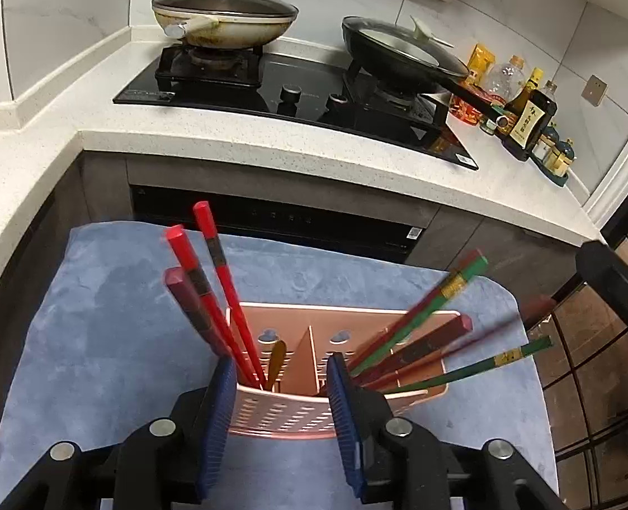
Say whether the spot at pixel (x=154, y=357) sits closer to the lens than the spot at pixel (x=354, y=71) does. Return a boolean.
true

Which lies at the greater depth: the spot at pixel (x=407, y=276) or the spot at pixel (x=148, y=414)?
the spot at pixel (x=407, y=276)

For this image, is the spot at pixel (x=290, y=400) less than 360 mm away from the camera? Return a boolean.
true

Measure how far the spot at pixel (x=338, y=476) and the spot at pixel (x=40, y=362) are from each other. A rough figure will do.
~329 mm

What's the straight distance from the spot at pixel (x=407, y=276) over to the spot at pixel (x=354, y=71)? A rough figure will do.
~593 mm

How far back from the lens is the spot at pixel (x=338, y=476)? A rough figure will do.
~284 mm

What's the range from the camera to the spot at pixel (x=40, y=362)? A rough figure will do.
~261 mm

